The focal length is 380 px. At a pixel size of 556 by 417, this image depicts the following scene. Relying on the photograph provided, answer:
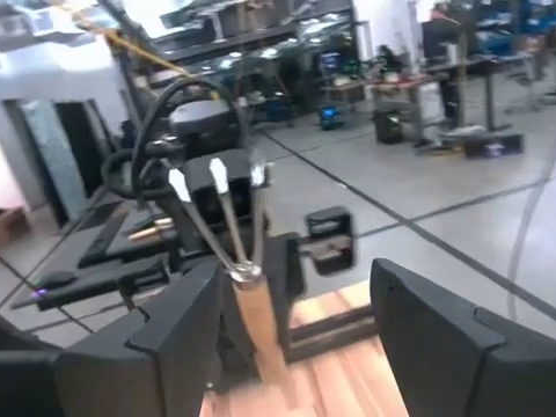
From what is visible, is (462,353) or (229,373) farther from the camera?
(229,373)

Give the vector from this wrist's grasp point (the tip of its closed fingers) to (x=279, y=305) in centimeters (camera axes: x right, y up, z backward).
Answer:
(-0.5, -4.3, -13.0)

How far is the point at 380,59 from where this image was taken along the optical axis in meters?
5.863

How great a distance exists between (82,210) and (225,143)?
5.289 meters

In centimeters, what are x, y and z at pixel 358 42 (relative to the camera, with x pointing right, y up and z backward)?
(127.3, 263.9, -599.4)

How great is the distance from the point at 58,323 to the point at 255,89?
14.598ft

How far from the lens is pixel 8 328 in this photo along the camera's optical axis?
23.11 inches

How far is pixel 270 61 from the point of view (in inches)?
232.72

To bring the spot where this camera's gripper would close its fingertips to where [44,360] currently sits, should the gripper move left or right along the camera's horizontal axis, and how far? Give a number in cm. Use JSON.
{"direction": "left", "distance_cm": 2.8}

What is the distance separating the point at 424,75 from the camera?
4878mm

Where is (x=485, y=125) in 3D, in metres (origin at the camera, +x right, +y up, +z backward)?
(2.561, 1.022, -4.701)

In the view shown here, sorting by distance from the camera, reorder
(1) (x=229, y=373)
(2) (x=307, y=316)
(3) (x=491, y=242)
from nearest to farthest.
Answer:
(1) (x=229, y=373), (2) (x=307, y=316), (3) (x=491, y=242)

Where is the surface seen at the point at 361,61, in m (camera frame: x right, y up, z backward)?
(1.337, 2.341, -6.039)

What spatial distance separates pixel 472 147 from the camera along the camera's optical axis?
4242 millimetres

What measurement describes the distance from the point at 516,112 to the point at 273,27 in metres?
3.745

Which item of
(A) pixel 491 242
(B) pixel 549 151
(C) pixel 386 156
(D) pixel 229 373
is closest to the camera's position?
(D) pixel 229 373

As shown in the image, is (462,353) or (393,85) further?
(393,85)

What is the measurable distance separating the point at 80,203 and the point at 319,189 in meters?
3.187

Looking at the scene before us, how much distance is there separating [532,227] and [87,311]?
3.288m

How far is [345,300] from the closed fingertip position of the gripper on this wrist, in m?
0.773

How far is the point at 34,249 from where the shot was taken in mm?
4532

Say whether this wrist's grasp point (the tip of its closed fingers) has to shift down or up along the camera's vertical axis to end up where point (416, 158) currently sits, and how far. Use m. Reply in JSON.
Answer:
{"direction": "up", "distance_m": 0.643}

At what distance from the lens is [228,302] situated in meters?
0.242

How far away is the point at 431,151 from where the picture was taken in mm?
4898

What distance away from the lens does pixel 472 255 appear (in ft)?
8.169

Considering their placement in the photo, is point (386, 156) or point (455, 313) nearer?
point (455, 313)

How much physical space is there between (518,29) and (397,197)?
3.546m
